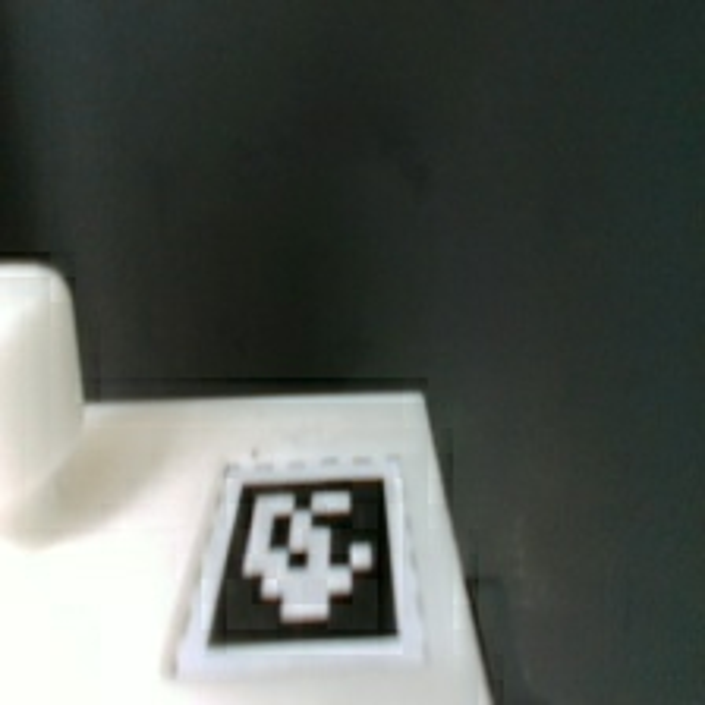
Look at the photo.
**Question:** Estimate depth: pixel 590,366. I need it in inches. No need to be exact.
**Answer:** about 6 in

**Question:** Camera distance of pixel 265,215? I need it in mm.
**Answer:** about 133 mm

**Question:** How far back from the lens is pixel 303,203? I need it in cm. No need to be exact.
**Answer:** about 13 cm

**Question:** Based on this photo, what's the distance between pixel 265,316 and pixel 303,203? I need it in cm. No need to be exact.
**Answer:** about 2 cm

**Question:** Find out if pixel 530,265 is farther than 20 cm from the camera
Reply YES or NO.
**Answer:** NO

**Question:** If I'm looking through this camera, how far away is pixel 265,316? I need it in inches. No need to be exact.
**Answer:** about 5 in

